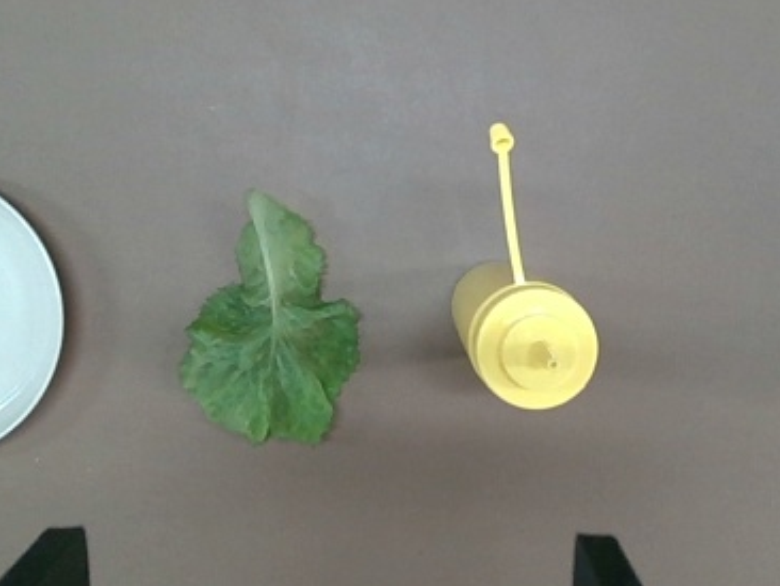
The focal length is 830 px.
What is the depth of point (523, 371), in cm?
40.7
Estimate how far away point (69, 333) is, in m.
0.574
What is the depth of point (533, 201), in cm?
56.8
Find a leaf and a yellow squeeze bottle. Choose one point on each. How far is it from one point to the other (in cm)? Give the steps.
Leaf: at (271, 356), depth ≈ 55.9 cm
Yellow squeeze bottle: at (523, 327), depth ≈ 40.3 cm
Offset across the image ≈ 14.9 cm
Depth offset = 55.9 − 40.3 = 15.6 cm
Distance = √(offset across the image² + depth offset²) = √(14.9² + 15.6²) = 21.6 cm
